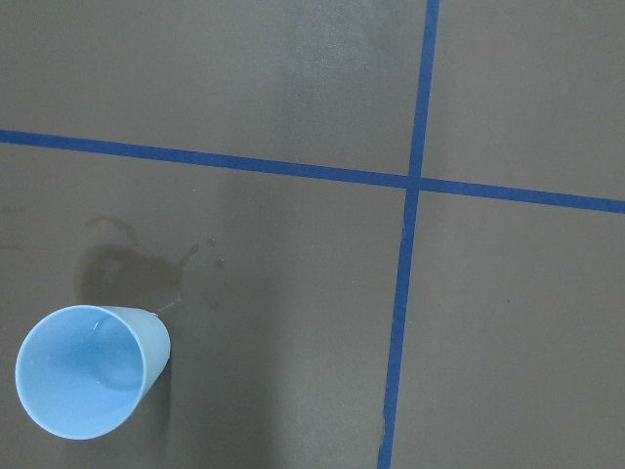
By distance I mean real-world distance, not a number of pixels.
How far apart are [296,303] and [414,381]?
109 millimetres

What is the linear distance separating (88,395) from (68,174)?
6.53 inches

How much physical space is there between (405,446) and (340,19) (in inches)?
13.25

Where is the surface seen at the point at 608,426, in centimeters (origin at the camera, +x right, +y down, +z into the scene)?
(22.9, 15.0, 34.6)

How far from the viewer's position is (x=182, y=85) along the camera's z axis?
353 millimetres

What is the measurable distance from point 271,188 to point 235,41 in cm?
12.0

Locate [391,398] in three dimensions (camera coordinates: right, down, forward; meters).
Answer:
(0.060, 0.127, 0.345)

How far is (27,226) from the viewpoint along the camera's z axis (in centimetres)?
34.7

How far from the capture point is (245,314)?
0.35m

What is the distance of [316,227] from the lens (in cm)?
35.0

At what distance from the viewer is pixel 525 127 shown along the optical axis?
356 mm

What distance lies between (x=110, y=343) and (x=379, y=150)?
0.25 meters

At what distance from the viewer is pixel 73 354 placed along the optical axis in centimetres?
31.2

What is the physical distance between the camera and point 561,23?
0.36 meters

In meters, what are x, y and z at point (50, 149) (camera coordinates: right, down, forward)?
(-0.204, -0.065, 0.350)

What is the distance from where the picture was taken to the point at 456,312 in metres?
0.35

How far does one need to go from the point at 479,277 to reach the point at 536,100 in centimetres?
14.9

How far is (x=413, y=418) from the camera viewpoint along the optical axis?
34.5 cm
